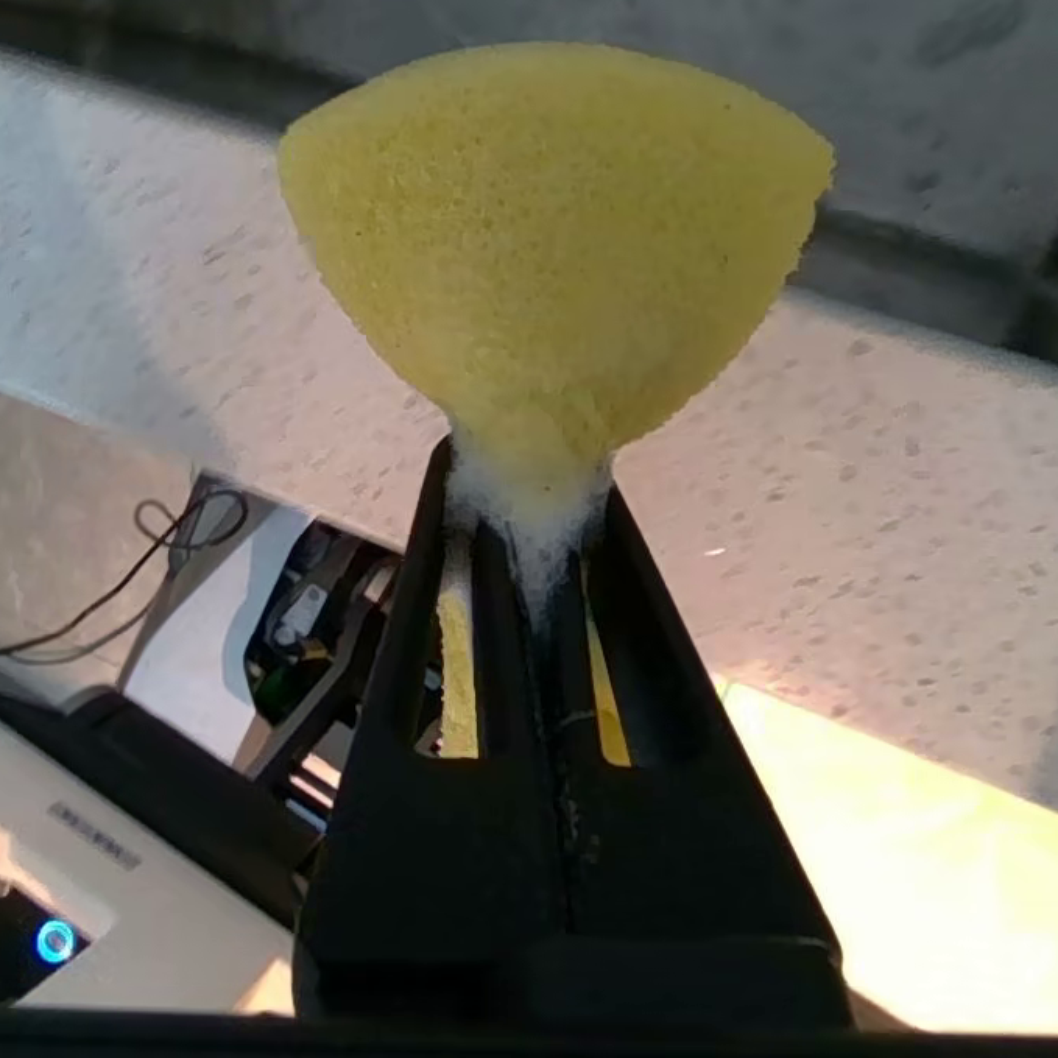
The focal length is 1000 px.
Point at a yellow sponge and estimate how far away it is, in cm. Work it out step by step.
Pixel: (550, 195)
Edges: (382, 358), (705, 74)
Size in the image = √((705 - 382)² + (358 - 74)²) = 430 px
Real size ≈ 4.2 cm
Depth = focal length · real size / size in the image = 1000 · 4.2 / 430 = 9.8 cm
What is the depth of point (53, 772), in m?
0.419
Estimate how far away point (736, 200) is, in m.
0.097
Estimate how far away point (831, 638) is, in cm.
26.4
